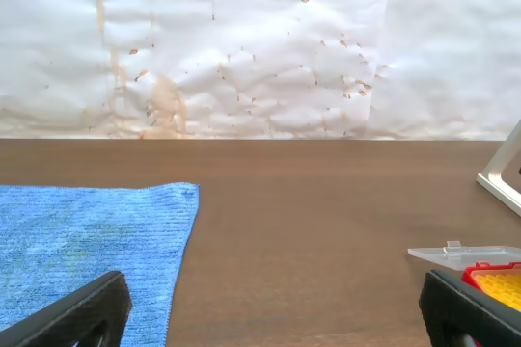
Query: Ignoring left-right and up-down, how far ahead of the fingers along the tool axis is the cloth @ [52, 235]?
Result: 20.0 cm
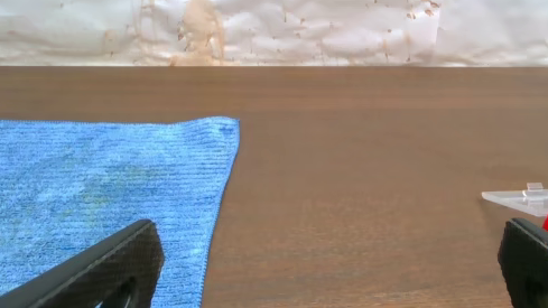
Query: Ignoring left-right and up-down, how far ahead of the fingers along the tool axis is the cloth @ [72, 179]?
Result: 19.7 cm
